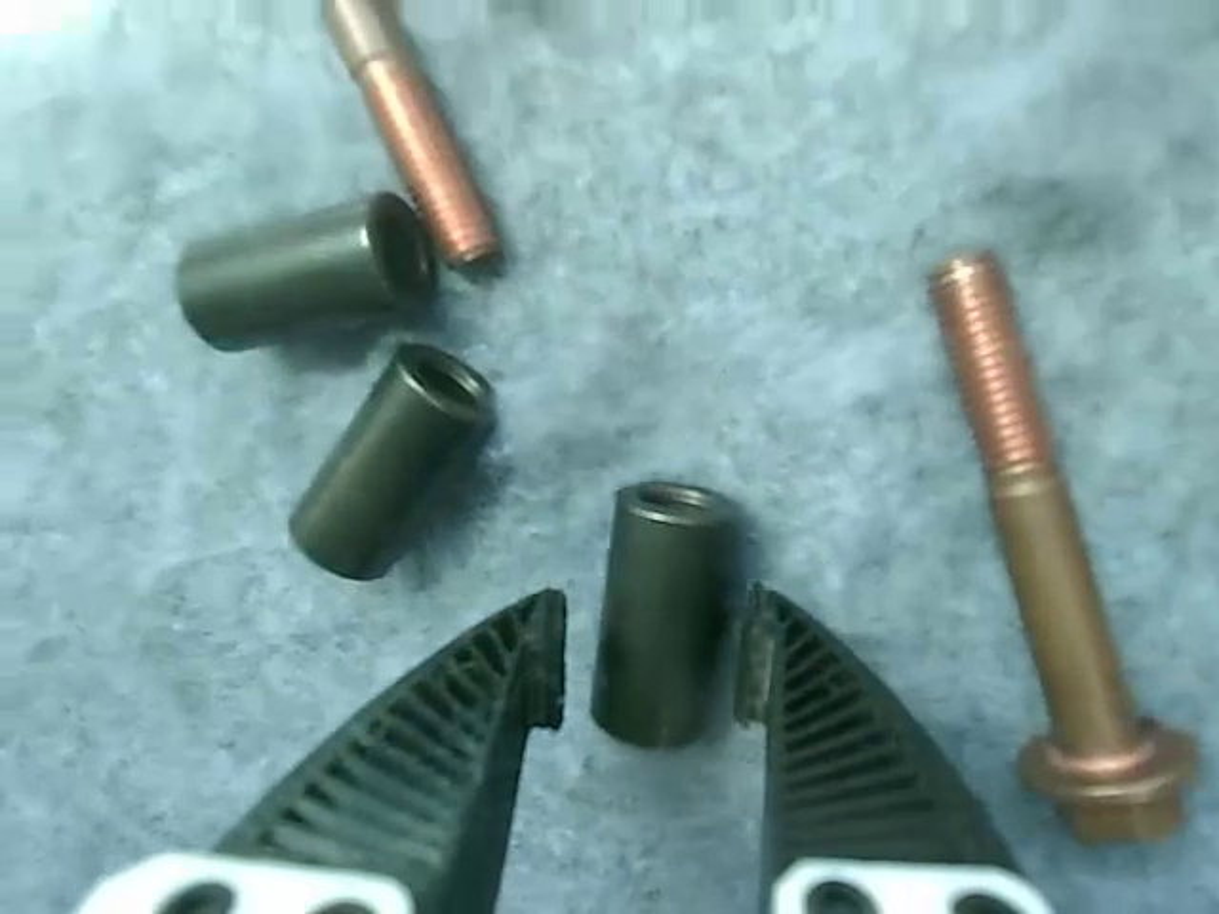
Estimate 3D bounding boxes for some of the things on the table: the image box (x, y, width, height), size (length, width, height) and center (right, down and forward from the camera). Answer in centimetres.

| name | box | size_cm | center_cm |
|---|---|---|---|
| dark metal cylinder | [177, 192, 259, 158] | [3.4, 1.6, 1.5] | [-4.4, -2.7, 13.0] |

